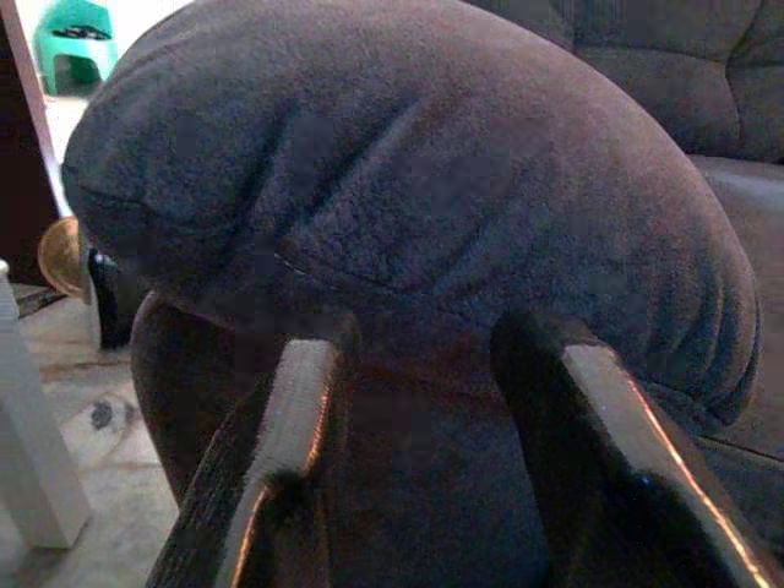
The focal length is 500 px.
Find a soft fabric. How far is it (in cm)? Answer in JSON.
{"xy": [407, 162], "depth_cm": 13.1}
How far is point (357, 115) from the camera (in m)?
0.130
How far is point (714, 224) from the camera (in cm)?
16.0
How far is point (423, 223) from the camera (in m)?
0.134
